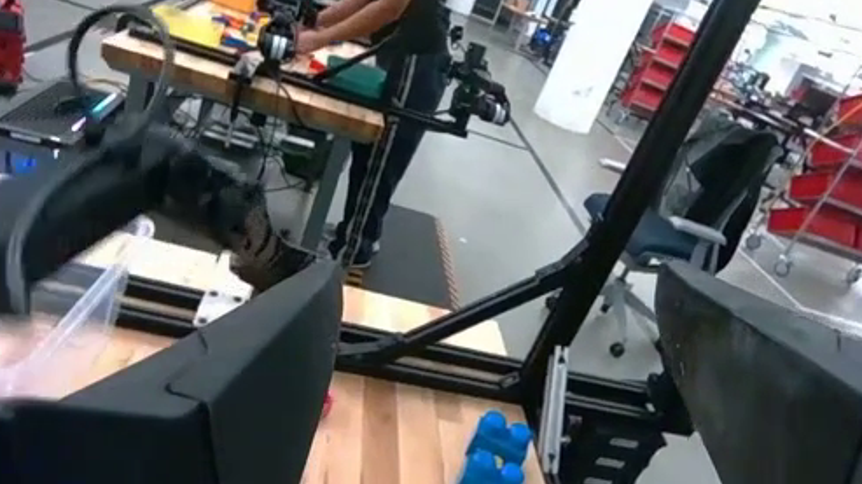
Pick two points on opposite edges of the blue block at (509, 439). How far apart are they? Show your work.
Physical size ≈ 6.1 cm
Edges: (476, 430), (528, 445)
Size in the image = √((528 − 476)² + (445 − 430)²) = 54 px
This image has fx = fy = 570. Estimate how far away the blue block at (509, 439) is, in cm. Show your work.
Distance = focal length × physical size ÷ size in the image = 570 × 6.1 ÷ 54 = 64.4 cm
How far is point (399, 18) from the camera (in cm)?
178.8
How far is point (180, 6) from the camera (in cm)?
195.5
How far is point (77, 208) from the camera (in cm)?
27.5
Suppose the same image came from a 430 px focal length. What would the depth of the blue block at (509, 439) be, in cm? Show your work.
Distance = focal length × physical size ÷ size in the image = 430 × 6.1 ÷ 54 = 48.6 cm
